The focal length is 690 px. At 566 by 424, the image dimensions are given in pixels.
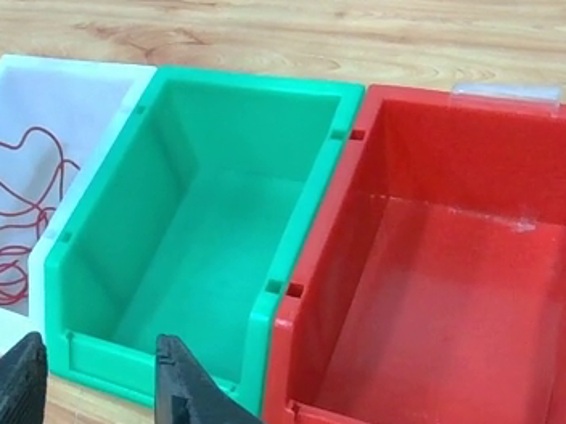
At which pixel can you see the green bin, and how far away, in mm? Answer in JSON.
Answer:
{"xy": [211, 227], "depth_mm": 425}

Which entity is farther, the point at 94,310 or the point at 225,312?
the point at 225,312

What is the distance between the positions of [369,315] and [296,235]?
80 millimetres

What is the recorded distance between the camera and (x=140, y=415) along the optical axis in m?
0.359

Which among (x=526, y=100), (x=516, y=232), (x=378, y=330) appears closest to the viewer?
(x=526, y=100)

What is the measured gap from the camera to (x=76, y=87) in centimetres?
42.8

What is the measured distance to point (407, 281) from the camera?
0.384m

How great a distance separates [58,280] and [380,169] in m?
0.178

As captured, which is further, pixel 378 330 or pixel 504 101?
pixel 378 330

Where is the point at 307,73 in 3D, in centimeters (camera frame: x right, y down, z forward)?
(1.4, -9.4, 49.5)

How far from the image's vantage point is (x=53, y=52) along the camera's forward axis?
1.851 ft

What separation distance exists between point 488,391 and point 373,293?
0.073 meters

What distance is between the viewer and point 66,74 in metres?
0.422

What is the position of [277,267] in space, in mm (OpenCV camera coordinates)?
(-4, 25, 311)

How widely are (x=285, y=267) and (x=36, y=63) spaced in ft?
0.764

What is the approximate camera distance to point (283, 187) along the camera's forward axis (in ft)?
1.427

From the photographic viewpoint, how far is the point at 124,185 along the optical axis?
37.1 cm

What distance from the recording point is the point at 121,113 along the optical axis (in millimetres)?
388
